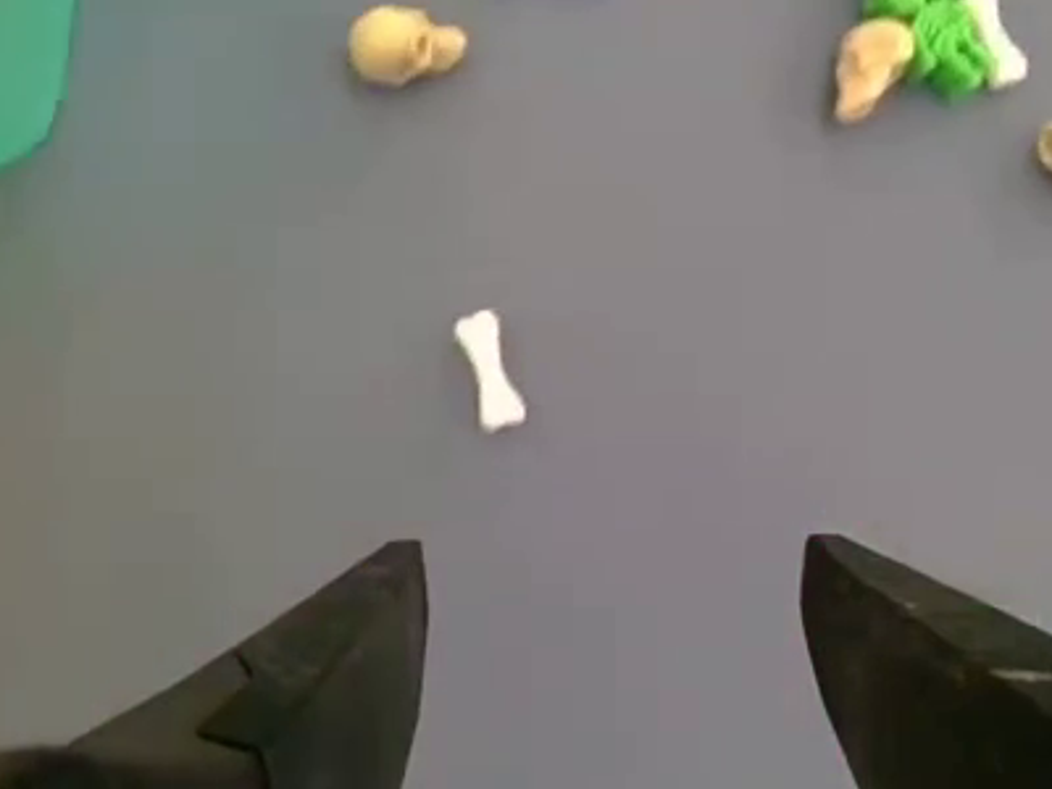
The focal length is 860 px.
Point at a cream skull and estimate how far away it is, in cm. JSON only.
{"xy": [406, 48], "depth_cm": 18.3}
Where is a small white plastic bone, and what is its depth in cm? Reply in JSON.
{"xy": [482, 327], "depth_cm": 18.7}
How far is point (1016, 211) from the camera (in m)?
0.209
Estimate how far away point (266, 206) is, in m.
0.187
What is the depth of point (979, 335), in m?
0.204
